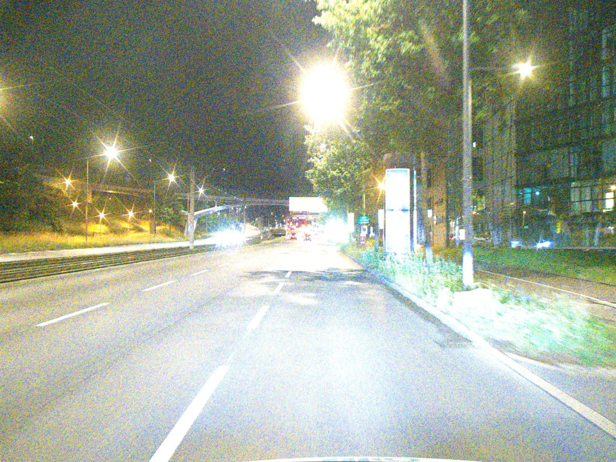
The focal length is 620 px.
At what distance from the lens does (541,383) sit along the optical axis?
632 cm

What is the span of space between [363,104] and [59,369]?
15.9 meters

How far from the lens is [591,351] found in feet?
24.5

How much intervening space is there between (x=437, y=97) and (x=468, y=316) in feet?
32.6

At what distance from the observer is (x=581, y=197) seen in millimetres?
55486

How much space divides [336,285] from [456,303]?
300 inches

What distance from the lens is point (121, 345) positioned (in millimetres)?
8118

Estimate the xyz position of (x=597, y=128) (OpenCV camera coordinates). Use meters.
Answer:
(23.98, -8.07, 50.41)

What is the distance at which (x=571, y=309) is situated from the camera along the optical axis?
913cm

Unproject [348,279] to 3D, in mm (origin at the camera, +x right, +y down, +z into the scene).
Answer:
(1355, 1542, 20564)

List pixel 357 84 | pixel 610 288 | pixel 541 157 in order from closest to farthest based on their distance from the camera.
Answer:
pixel 610 288 < pixel 357 84 < pixel 541 157

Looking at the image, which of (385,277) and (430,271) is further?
(385,277)

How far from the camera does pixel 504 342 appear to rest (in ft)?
27.8

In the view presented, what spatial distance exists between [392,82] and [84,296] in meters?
10.2

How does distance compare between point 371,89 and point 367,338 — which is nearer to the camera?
point 367,338

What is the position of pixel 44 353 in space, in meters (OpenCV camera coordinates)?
(-3.14, 1.39, 7.61)

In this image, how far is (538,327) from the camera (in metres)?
8.56

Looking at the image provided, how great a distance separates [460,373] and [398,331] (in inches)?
108

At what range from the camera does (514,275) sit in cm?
2050

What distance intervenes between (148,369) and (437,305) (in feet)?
23.2

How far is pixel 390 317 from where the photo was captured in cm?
1119

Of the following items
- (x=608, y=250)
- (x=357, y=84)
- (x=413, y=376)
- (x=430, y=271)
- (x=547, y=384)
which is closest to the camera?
(x=547, y=384)

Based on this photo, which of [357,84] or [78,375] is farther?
[357,84]
